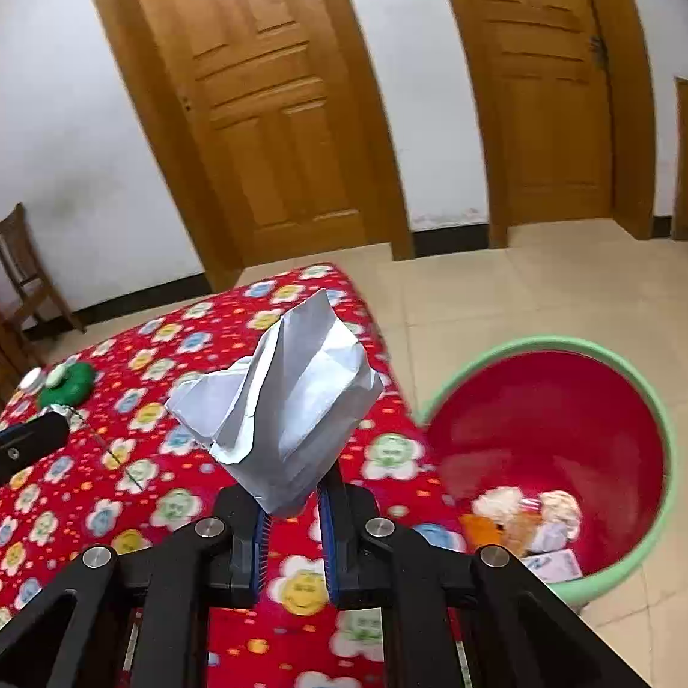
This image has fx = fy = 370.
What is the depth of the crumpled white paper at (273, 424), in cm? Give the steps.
True span ≈ 4.2 cm
Endpoints: (218, 462), (367, 361)
Span in pixels = √((367 − 218)² + (462 − 361)²) = 180 px
Depth = focal length × true span ÷ span in pixels = 370 × 4.2 ÷ 180 = 8.6 cm
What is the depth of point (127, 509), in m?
0.257
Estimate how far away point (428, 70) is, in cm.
99.2
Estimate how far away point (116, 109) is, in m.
1.209
